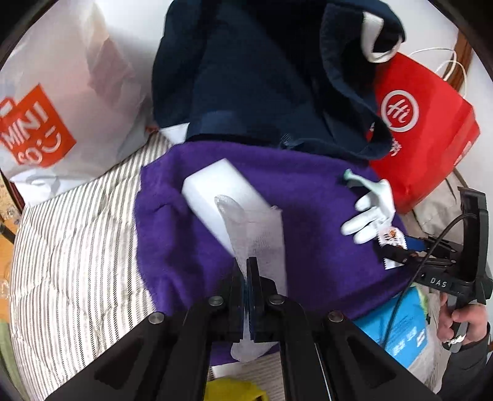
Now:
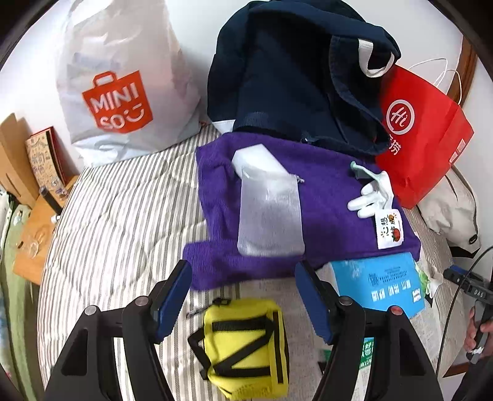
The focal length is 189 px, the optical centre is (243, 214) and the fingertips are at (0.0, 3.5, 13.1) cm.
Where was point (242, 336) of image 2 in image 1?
out of view
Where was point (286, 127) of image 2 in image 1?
[258, 129]
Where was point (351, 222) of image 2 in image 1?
[346, 251]
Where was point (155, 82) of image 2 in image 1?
[67, 91]
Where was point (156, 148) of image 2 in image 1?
[91, 175]
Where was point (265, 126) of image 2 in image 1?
[229, 131]
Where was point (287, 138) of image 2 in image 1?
[260, 144]
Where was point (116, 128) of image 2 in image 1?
[36, 163]
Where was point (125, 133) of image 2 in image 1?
[47, 166]
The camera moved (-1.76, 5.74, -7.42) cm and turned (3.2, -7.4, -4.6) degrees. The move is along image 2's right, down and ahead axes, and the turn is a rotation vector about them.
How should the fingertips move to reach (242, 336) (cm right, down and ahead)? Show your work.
Match in image 1: out of view, so can't triangulate
Depth ≈ 15.0 cm
Right of the camera ≈ -0.1 cm
Down from the camera ≈ 11.4 cm
Offset = (right, down, depth) − fingertips = (-0.1, 11.4, 15.0) − (0.0, 3.5, 13.1) = (-0.1, 7.9, 1.9) cm
Between the fingers? no
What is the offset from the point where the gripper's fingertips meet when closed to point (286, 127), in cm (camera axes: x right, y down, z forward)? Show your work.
Match in image 1: (258, 129)
Lens distortion: too large to triangulate
Depth ≈ 29.2 cm
Right of the camera ≈ 7.3 cm
Down from the camera ≈ -14.7 cm
Offset = (right, down, depth) − fingertips = (7.3, -14.7, 29.2) − (0.0, 3.5, 13.1) = (7.3, -18.2, 16.1) cm
Between the fingers? no
